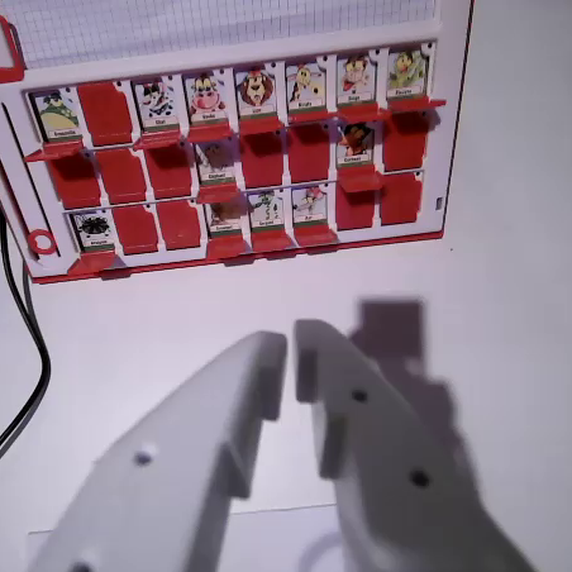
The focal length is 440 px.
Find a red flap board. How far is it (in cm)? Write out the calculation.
Location: (120, 167)
Edge pixels: (115, 148), (129, 202)
Span in pixels = √((129 − 115)² + (202 − 148)²) = 56 px
Actual span ≈ 3.6 cm
Depth = focal length × actual span ÷ span in pixels = 440 × 3.6 ÷ 56 = 28.3 cm
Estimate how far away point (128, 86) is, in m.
0.264
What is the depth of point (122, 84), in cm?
26.3
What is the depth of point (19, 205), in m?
0.298
